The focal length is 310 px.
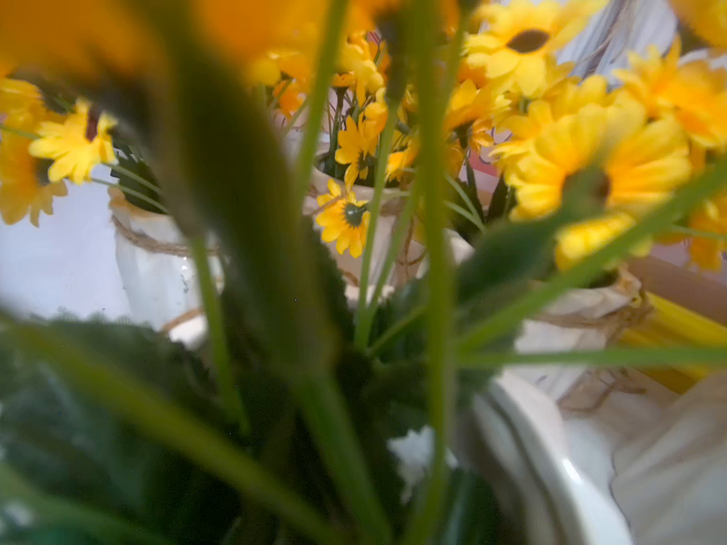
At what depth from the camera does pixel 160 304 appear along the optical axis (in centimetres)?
12.8

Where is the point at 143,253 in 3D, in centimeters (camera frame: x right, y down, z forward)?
(-9.3, -0.8, 11.8)

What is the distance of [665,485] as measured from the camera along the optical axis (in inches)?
5.11

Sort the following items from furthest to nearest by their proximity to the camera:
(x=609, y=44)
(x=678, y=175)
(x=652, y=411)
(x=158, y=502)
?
(x=609, y=44) > (x=652, y=411) > (x=678, y=175) > (x=158, y=502)

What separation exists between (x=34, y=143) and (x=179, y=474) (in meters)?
0.11

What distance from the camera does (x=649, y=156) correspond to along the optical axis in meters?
0.09

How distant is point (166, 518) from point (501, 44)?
0.499 ft

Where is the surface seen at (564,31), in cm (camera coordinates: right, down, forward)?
(5.8, -6.6, 9.9)

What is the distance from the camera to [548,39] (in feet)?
0.33

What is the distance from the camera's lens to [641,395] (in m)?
0.21

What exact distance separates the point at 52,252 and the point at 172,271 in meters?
0.16

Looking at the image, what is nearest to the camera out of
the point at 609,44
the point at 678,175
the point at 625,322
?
the point at 678,175

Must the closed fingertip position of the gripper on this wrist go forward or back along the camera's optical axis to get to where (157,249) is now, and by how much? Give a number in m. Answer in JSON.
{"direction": "forward", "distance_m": 0.023}

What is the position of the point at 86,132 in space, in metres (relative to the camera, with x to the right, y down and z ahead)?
(-0.092, -0.044, 0.090)

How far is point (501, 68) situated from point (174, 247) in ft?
0.43

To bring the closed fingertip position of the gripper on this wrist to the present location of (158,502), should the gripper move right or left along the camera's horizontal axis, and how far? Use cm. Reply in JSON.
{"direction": "left", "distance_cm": 3.1}

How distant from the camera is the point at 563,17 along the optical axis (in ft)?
0.33

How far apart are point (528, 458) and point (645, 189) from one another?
0.07 m

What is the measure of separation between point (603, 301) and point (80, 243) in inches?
12.57

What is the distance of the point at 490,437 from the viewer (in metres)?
0.08

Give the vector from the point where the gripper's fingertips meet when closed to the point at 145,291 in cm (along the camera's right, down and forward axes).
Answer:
(-8.6, -4.3, 3.1)

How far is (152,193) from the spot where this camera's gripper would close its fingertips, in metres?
0.11

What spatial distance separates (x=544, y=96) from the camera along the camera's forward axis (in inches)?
3.92

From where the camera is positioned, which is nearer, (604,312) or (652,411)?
(604,312)

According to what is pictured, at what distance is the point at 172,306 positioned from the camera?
5.05 inches

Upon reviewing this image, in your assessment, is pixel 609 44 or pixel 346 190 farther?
pixel 609 44
